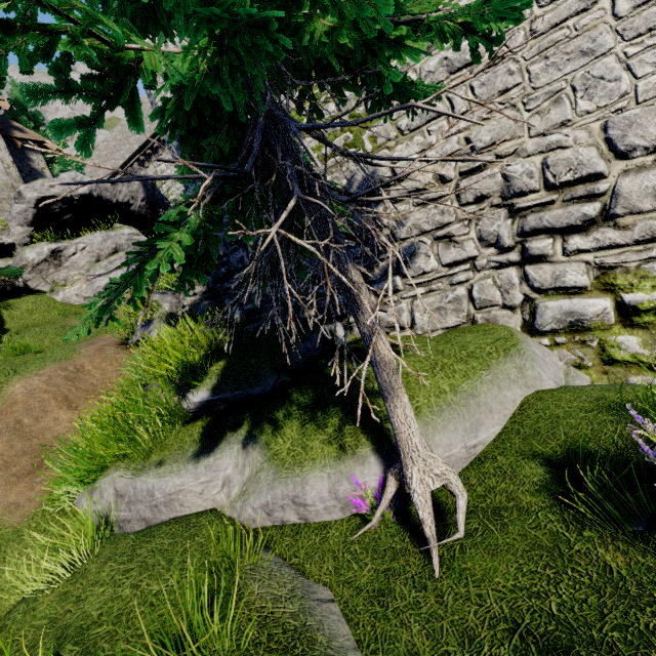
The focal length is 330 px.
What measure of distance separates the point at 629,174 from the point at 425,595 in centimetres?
517

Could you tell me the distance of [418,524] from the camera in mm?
3266

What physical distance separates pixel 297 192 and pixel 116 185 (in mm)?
16427

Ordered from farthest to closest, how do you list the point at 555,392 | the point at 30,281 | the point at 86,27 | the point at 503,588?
the point at 30,281, the point at 555,392, the point at 503,588, the point at 86,27

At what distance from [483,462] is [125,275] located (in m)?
3.69

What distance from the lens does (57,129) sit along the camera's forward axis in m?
1.49

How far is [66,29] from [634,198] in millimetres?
5547

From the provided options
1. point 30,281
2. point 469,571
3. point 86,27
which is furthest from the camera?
point 30,281

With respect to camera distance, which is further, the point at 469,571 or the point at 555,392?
the point at 555,392

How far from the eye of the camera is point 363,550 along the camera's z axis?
3.17 m

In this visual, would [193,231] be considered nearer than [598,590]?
Yes

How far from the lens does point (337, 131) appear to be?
605 centimetres

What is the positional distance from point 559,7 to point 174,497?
8.07 m

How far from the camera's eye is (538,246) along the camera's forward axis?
4562 mm

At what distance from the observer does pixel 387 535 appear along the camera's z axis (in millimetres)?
3266

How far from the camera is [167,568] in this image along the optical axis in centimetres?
314

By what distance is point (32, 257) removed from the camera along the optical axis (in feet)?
40.3

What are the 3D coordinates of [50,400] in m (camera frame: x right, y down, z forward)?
(-5.90, 1.54, 6.98)

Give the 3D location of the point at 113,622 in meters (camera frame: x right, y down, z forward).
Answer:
(-1.84, 2.53, 2.81)

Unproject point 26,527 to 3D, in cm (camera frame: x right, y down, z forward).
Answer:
(-436, 288, 474)

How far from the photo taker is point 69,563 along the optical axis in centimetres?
393

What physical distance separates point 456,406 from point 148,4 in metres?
5.65
